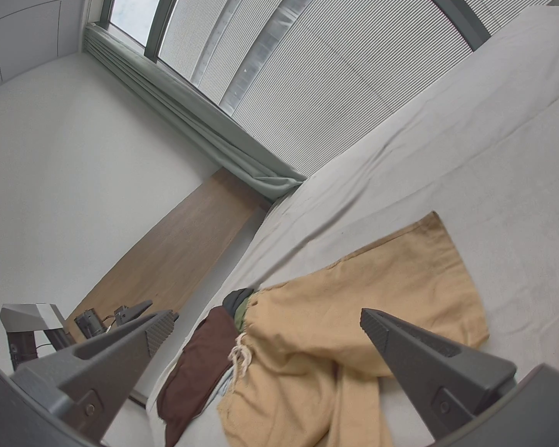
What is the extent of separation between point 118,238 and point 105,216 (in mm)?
153

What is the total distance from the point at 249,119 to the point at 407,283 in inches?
50.01

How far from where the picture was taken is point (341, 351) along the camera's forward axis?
203 mm

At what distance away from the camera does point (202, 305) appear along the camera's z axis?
965 millimetres

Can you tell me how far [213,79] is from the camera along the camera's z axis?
1.098 metres

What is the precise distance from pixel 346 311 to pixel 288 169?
3.567 ft

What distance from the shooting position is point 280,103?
1.059m

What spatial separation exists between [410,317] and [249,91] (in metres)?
1.310

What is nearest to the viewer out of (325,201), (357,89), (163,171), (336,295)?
(336,295)

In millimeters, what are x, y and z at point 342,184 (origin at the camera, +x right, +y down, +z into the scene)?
(233, -139, 711)

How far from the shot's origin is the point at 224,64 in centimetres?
100.8

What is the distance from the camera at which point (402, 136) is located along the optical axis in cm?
56.8

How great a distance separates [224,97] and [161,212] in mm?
858

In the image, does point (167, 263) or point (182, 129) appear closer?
point (167, 263)

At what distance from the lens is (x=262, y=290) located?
0.539 metres

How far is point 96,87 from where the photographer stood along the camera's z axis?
99.0 cm

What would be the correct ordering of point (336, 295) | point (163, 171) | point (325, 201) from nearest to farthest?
point (336, 295), point (325, 201), point (163, 171)

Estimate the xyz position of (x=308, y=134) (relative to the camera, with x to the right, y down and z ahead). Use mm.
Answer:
(175, -529, 1121)

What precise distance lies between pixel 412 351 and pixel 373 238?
0.357m

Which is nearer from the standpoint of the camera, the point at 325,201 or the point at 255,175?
the point at 325,201

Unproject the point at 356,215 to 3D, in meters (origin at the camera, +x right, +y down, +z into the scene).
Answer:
(0.197, -0.018, 0.494)

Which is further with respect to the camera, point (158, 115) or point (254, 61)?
point (158, 115)

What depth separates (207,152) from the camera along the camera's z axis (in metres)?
1.263
